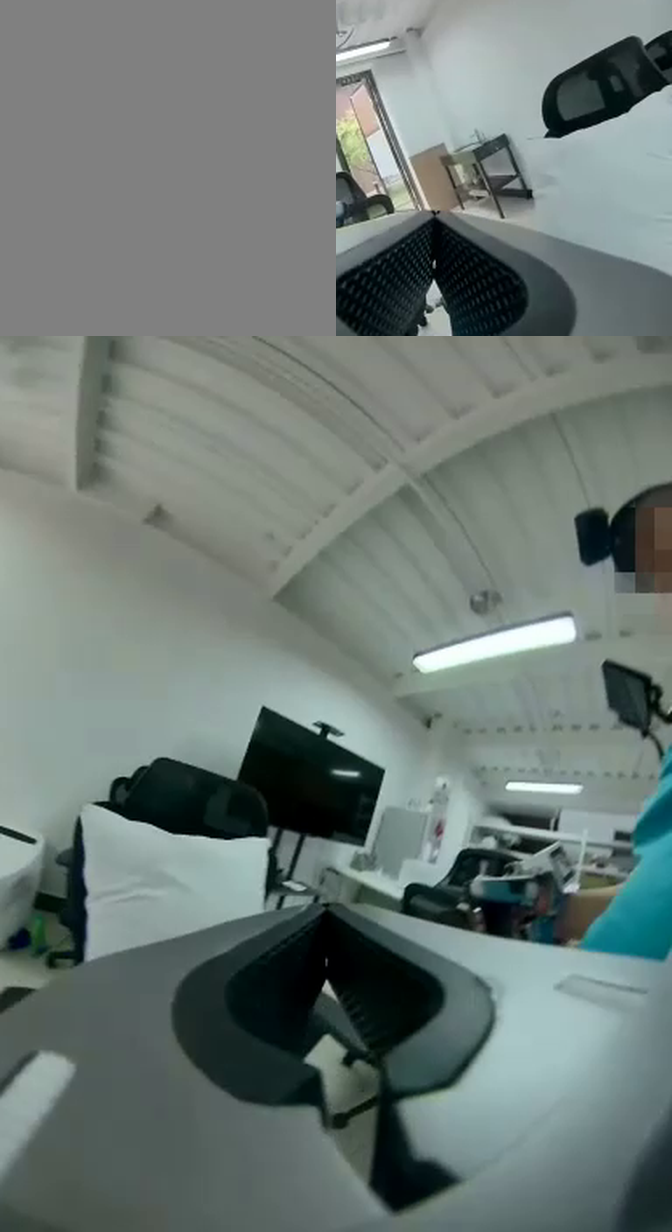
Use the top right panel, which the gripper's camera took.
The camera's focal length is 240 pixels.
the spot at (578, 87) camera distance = 0.6 meters
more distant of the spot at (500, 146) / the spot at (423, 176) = The spot at (423, 176)
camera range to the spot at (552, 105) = 0.7 meters
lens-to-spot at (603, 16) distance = 1.5 meters
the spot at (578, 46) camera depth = 1.8 meters
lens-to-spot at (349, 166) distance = 3.3 meters
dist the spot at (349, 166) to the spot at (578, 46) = 3.5 meters
